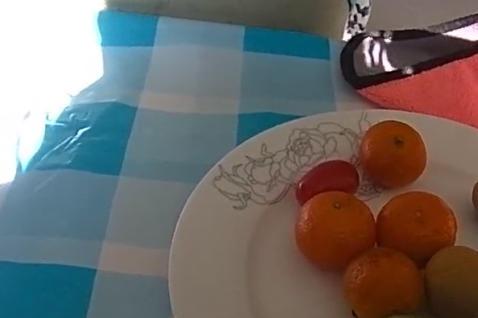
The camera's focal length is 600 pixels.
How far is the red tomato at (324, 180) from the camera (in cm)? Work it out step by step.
Actual size ≈ 2.8 cm
Edge pixels: (297, 186), (358, 173)
Apparent size = √((358 − 297)² + (186 − 173)²) = 62 px
Depth = focal length × actual size ÷ apparent size = 600 × 2.8 ÷ 62 = 27.1 cm
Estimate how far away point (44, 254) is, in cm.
24.6
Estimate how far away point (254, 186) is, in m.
0.27
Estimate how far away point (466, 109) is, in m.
0.33
